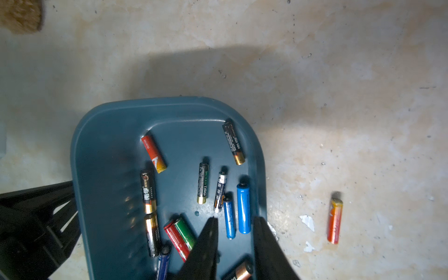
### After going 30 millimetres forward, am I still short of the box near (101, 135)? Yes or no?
yes

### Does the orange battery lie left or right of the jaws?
right

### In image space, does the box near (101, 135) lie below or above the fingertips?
above

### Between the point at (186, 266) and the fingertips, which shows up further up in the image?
the fingertips

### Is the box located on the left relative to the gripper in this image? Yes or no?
yes

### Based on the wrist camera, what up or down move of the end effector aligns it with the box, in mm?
up 26

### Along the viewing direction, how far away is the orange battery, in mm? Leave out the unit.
157

